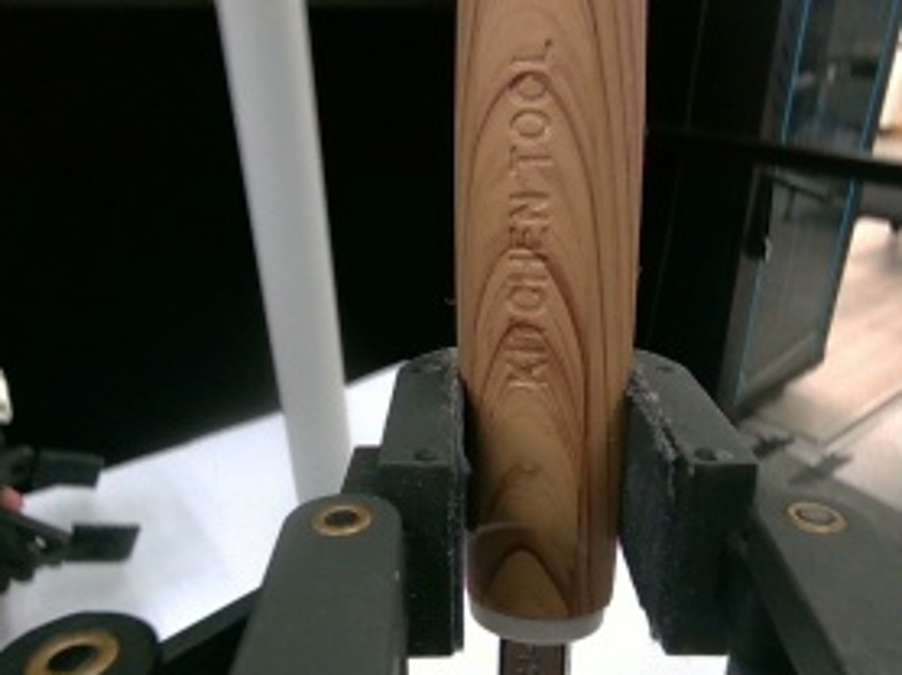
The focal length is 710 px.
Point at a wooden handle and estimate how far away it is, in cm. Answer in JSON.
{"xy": [549, 293], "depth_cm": 8.5}
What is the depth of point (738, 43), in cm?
130.9
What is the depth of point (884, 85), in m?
1.724
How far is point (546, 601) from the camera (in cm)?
9.3
